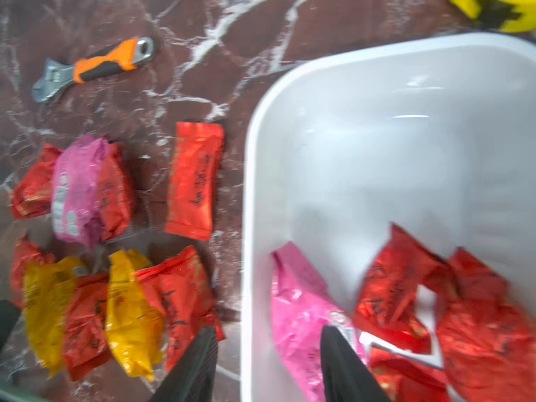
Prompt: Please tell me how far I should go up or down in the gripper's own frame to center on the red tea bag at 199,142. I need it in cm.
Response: up by 3.6

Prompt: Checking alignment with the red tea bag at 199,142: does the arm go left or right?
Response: left

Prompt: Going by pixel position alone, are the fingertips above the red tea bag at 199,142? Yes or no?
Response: no

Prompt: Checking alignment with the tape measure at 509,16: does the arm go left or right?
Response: right

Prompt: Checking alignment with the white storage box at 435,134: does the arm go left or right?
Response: right

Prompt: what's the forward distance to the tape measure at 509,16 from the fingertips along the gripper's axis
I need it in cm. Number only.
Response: 11.9

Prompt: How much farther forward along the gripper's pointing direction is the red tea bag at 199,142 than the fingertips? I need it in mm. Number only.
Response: 170

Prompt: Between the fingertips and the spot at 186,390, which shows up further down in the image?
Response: the spot at 186,390

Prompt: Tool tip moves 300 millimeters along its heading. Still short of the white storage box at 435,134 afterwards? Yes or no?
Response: no

